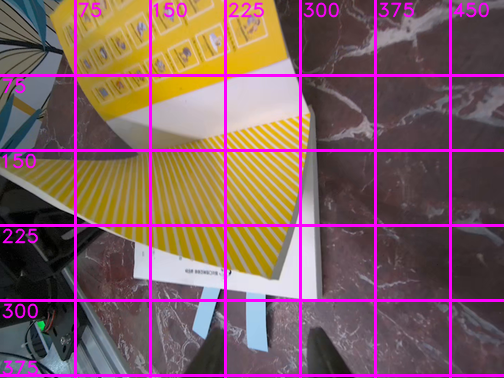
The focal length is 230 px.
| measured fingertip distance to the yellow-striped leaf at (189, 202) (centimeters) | 10 |
